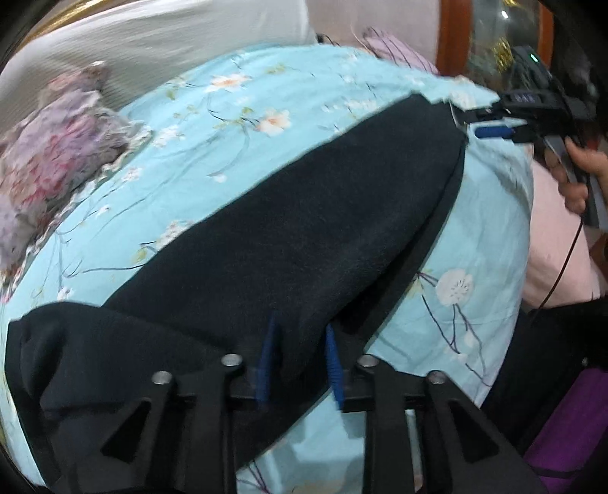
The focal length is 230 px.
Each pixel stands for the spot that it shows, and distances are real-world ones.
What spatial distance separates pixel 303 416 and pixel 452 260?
154 mm

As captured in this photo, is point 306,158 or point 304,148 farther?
point 304,148

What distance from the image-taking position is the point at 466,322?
0.130 metres

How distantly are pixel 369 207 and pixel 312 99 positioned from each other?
0.841 ft

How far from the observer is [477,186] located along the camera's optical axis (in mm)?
188

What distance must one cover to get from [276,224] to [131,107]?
47.0 centimetres

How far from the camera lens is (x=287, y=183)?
18.4 centimetres

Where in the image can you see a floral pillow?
(57, 152)

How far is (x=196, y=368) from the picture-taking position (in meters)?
0.109

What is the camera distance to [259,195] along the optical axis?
0.181 m

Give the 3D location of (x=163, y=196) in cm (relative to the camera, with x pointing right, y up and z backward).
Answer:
(-15.7, 6.9, -23.4)

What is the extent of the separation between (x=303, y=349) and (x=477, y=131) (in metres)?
0.341

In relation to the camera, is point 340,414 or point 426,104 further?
point 426,104

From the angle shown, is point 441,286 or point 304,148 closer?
point 441,286

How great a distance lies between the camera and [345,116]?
0.901 feet

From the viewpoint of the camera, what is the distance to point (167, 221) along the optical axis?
0.700ft

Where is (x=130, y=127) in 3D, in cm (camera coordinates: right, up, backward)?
(-31.5, 23.9, -30.4)

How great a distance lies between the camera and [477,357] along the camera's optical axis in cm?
11.6
